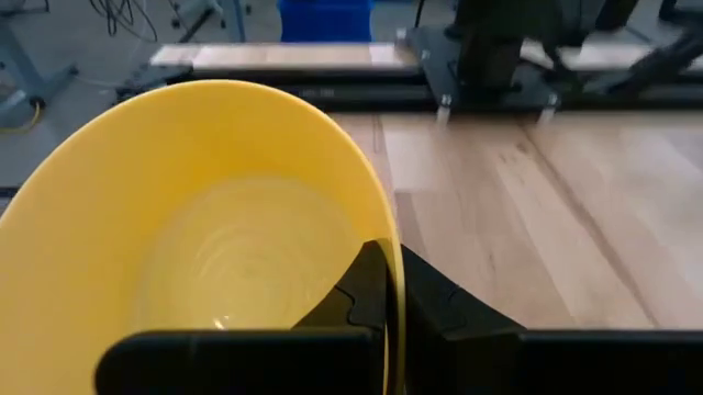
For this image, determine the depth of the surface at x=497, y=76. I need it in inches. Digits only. 13.8
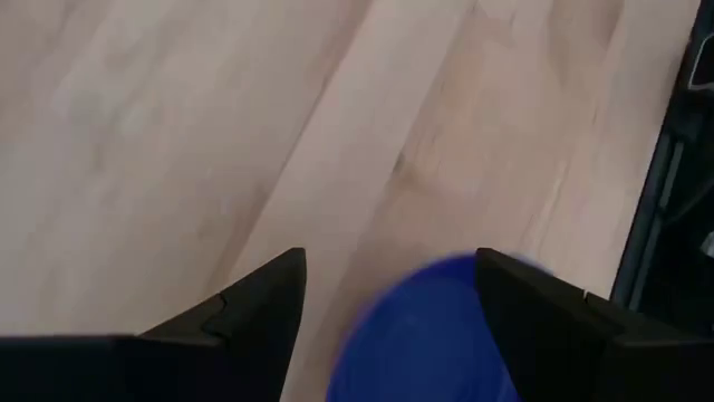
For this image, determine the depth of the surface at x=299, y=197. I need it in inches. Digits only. 6.8
